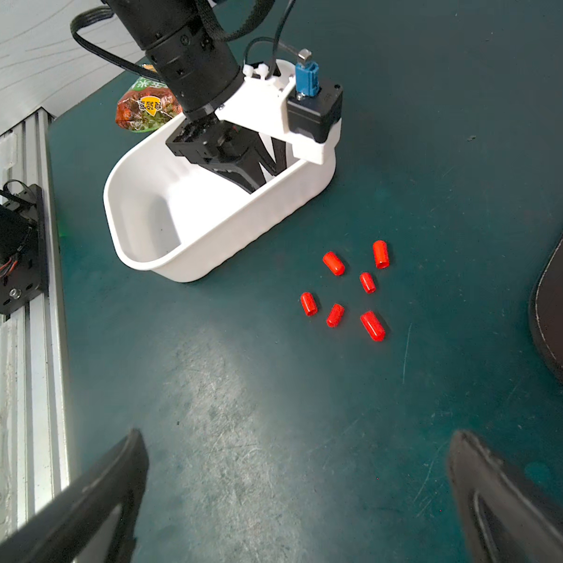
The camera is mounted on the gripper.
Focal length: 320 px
Measured left/right from the fingertips, the box at 176,229 sits 147 millimeters left.
The approach-axis offset between the TCP and the box at 176,229 is 313 millimeters.
